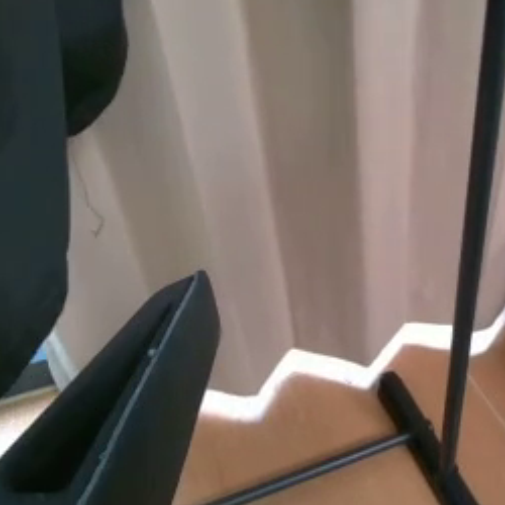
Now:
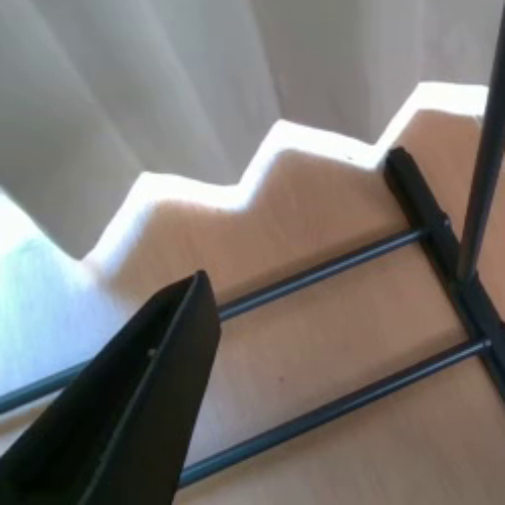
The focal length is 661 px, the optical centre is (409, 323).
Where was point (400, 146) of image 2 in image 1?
[391, 370]
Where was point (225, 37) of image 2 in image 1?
[262, 279]
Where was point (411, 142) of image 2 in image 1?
[399, 367]
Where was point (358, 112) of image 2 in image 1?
[357, 336]
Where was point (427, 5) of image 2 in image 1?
[411, 265]
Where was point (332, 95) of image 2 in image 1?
[337, 328]
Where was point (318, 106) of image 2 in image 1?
[325, 336]
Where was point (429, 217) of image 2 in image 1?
[415, 423]
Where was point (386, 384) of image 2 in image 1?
out of view
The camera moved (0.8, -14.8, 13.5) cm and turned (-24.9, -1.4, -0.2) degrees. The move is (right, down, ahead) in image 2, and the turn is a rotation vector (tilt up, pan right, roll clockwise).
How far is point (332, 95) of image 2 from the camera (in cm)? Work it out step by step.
Same point in image 1: (337, 328)
Lens distortion: small
Corrected for the turn = (337, 328) rotated by (24.9, 1.4, 0.2) degrees = (348, 22)
Disparity in y = 22 − 95 = -73 px
Pixels from centre = 22 − 323 = -301 px
Depth = (focal length × move down − pixels from centre × move ahead) ÷ disparity = (661 × (-14.8) − (-301) × 13.5) ÷ (-73) = (-9782.8 − (-4063.5)) ÷ (-73) = -5719.3 ÷ (-73) = 78.3 cm
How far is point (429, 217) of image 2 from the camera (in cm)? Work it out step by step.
Same point in image 1: (415, 423)
Lens distortion: small
Corrected for the turn = (415, 423) rotated by (24.9, 1.4, 0.2) degrees = (432, 130)
Disparity in y = 130 − 217 = -87 px
Pixels from centre = 130 − 323 = -193 px
Depth = (focal length × move down − pixels from centre × move ahead) ÷ disparity = (661 × (-14.8) − (-193) × 13.5) ÷ (-87) = (-9782.8 − (-2605.5)) ÷ (-87) = -7177.3 ÷ (-87) = 82.5 cm
